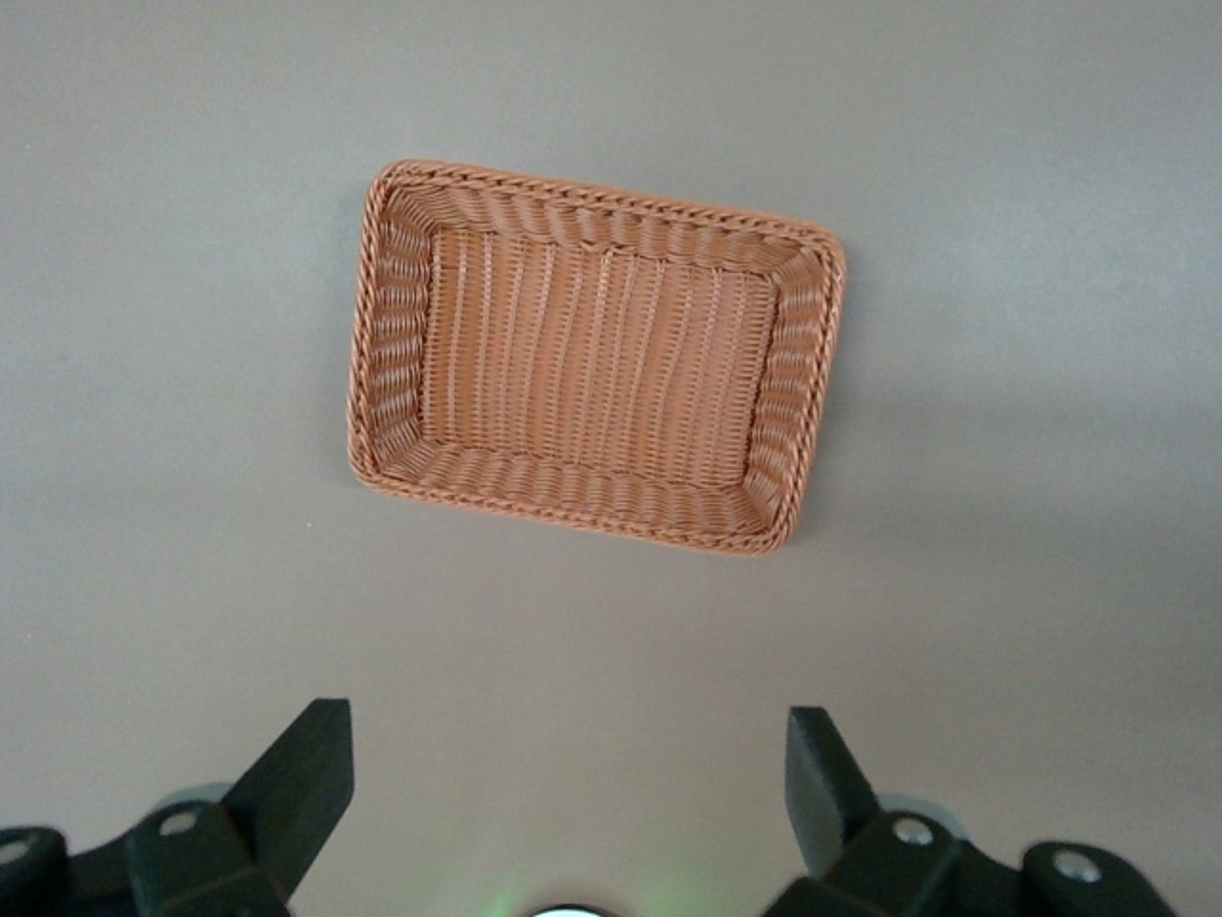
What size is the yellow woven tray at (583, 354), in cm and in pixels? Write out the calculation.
True size ≈ 34.5 cm
Edges: (357, 317), (823, 397)
Size in pixels = sqrt((823 - 357)^2 + (397 - 317)^2) = 473 px
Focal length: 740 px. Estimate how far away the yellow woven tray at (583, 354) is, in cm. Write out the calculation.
Distance from the camera = focal length * true size / size in pixels = 740 * 34.5 / 473 = 54.0 cm
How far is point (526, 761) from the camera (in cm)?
67.0
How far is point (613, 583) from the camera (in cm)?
63.3
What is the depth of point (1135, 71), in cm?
53.4
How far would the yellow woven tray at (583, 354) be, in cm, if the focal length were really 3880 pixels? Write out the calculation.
Distance from the camera = focal length * true size / size in pixels = 3880 * 34.5 / 473 = 283.0 cm
